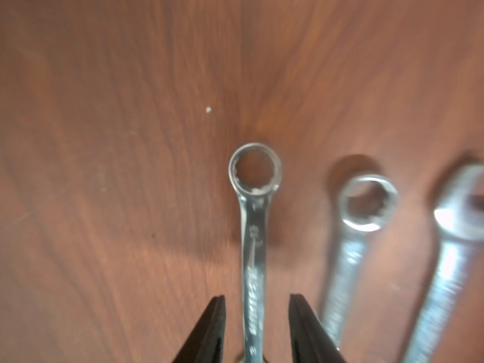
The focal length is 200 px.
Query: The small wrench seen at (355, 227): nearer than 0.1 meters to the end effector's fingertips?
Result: Yes.
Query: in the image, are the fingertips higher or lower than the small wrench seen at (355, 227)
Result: Lower.
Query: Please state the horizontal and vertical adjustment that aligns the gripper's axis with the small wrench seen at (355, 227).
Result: 0.042 meters to the right, then 0.031 meters up.
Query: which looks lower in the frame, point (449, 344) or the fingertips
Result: Point (449, 344).
